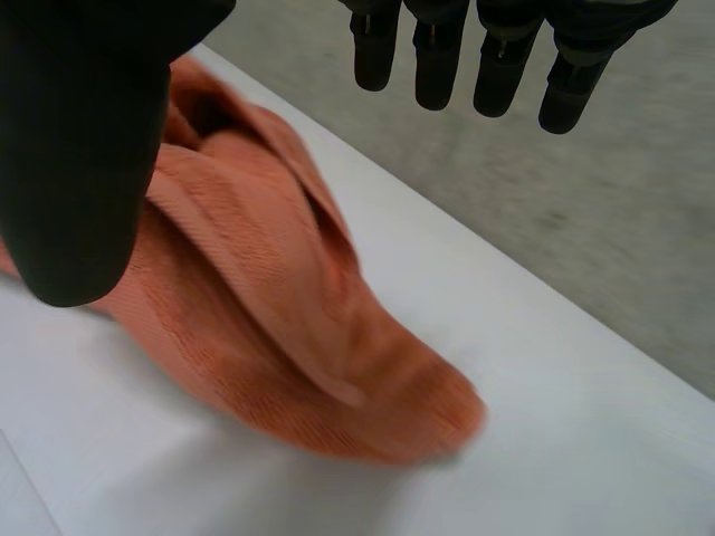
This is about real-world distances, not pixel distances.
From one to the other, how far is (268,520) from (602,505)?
0.717ft

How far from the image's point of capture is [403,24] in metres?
0.605

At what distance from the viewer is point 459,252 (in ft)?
1.716

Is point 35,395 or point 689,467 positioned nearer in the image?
point 35,395

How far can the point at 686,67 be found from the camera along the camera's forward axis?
447 mm

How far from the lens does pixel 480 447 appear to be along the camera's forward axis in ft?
0.890

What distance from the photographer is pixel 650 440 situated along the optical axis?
1.192 ft

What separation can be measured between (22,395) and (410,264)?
0.334 m

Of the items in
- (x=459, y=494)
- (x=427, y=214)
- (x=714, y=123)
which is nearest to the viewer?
(x=459, y=494)

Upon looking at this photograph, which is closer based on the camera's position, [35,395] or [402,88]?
[35,395]

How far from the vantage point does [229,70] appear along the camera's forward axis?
0.766 metres

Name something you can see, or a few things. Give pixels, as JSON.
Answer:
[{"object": "towel", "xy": [257, 302]}]

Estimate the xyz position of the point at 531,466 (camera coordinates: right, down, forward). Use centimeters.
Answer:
(11.2, 12.8, 27.6)

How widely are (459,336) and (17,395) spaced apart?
30.0cm

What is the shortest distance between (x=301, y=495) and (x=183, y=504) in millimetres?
51

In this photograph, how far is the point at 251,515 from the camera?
0.604ft

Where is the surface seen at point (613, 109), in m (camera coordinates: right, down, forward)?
(0.292, -0.173, 0.489)

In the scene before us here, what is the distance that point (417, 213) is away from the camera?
0.573m
